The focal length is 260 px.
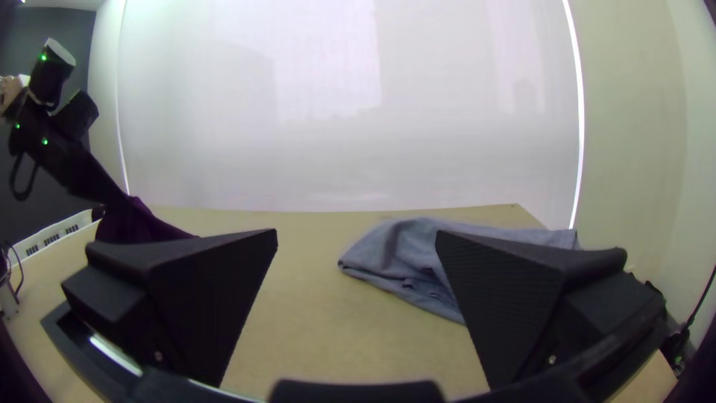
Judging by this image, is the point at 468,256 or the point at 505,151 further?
the point at 505,151

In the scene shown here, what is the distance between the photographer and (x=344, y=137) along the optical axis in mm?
673

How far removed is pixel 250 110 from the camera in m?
0.700

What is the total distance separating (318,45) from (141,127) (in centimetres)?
86.0

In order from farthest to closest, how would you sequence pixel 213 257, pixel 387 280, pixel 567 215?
1. pixel 567 215
2. pixel 387 280
3. pixel 213 257

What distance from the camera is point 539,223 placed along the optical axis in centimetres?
39.6

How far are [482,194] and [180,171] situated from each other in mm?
1013

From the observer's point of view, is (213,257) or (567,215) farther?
(567,215)

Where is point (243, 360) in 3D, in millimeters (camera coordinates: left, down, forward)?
(113, 185, 182)

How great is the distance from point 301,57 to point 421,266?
24.00 inches

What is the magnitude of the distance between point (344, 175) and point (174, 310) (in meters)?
0.650

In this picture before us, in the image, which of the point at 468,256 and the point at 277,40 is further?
the point at 277,40

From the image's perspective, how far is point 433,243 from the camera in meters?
0.311

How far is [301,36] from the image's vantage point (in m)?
0.634

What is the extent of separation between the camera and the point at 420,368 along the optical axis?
172 millimetres

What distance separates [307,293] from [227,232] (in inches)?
11.22

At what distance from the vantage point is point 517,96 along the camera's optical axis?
57.2cm

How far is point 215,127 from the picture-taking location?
0.730 metres

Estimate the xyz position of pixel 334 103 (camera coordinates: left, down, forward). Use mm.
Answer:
(63, -180, 660)

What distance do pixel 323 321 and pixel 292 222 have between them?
31.3 centimetres

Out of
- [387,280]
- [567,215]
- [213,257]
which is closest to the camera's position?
[213,257]

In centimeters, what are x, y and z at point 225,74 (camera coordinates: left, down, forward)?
(42.0, -30.7, 69.0)

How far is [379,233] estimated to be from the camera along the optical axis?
0.357 meters
